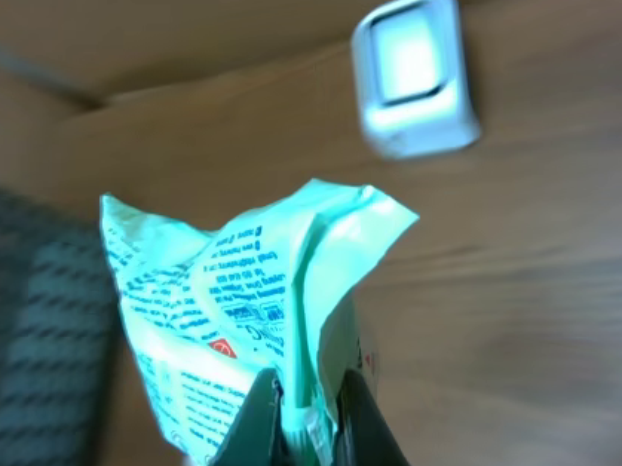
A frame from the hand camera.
point (31,107) z-depth: 37.0 inches
which farther point (585,110) vs point (306,404): point (585,110)
point (95,109) depth (from camera): 36.4 inches
depth to point (475,76): 18.0 inches
lens-to-point (126,435) distance: 24.2 inches
point (115,313) camera distance: 25.2 inches
